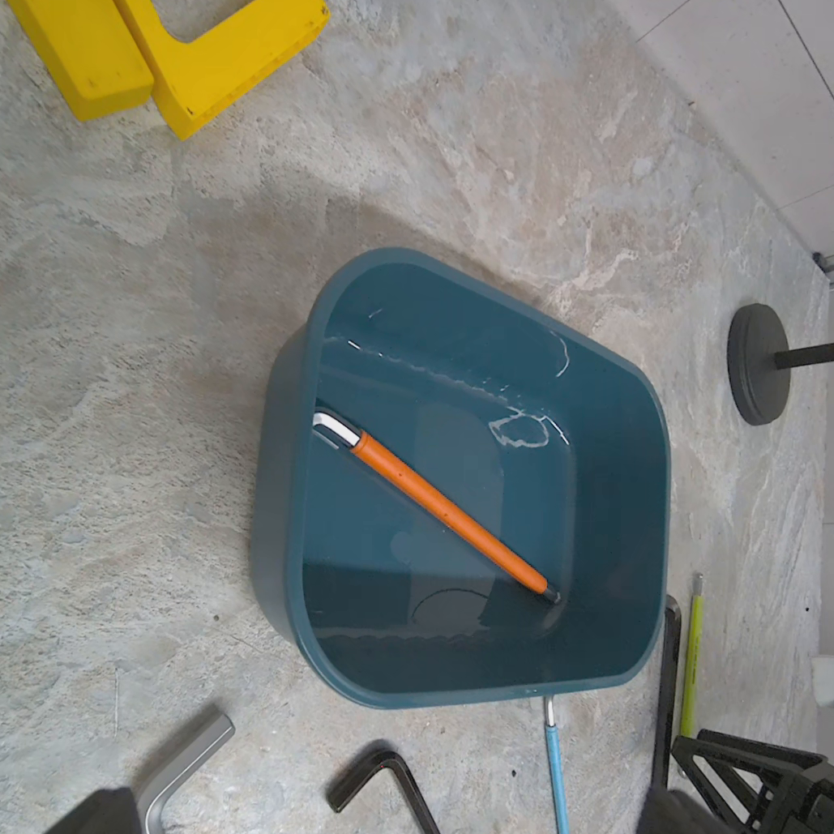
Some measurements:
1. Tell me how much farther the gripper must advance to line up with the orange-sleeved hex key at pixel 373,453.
roughly 6.8 inches
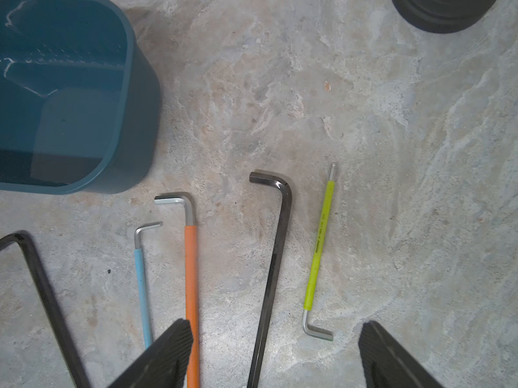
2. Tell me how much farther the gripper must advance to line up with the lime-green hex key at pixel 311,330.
roughly 3.0 inches
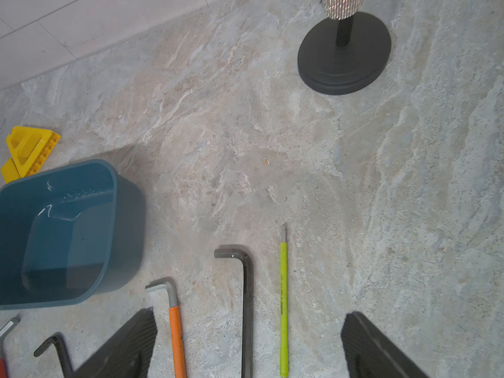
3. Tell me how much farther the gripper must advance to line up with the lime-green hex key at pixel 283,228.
roughly 6.3 inches
